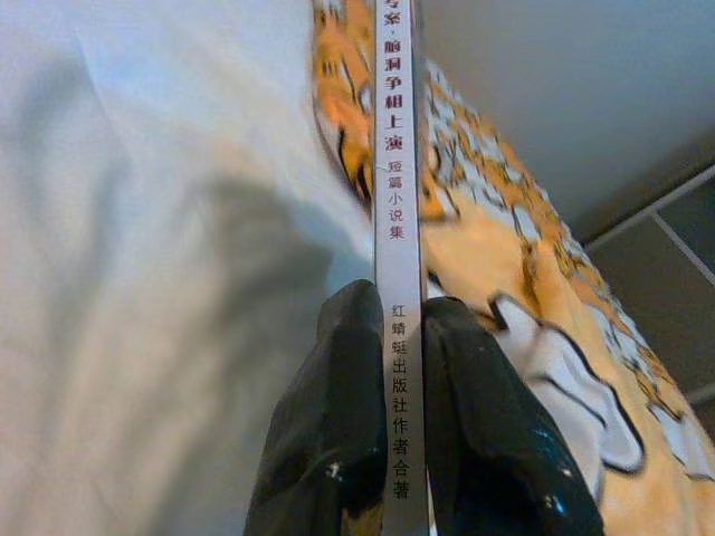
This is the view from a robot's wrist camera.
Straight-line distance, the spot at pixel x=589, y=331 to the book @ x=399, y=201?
32.0 cm
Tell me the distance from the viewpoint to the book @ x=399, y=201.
10.2 cm
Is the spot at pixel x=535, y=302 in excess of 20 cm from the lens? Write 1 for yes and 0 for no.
1
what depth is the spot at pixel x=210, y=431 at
15.6 cm
